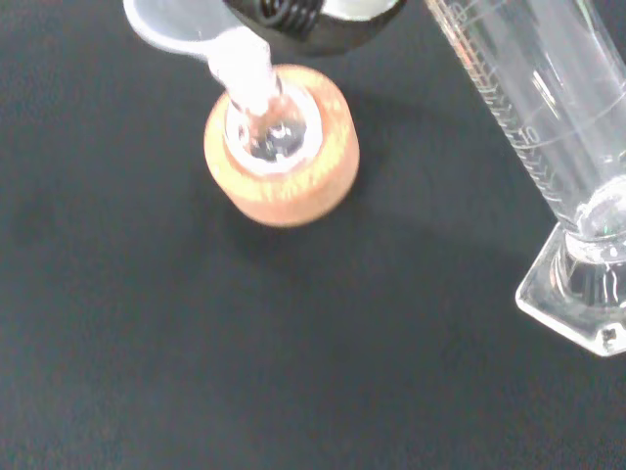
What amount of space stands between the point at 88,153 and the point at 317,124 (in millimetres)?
155

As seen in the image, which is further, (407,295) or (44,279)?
(44,279)

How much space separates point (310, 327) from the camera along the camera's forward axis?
0.985 ft

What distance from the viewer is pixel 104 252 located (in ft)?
1.118

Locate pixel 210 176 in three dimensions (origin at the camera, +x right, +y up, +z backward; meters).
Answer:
(-0.060, 0.034, -0.344)

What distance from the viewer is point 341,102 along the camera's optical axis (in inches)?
12.13

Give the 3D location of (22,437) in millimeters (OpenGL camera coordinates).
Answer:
(-152, -104, -312)

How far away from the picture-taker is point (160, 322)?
318 mm

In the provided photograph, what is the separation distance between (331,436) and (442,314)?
7.8 centimetres

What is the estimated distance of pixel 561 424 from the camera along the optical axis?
0.261 metres

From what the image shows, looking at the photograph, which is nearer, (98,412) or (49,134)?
(98,412)

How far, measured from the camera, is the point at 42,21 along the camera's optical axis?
0.417 metres

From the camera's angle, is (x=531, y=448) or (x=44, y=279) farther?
(x=44, y=279)

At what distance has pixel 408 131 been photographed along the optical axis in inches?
12.89

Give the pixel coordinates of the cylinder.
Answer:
[548, 126]

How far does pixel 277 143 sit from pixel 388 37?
108 mm

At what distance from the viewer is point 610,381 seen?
263 millimetres

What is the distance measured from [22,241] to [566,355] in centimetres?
30.2
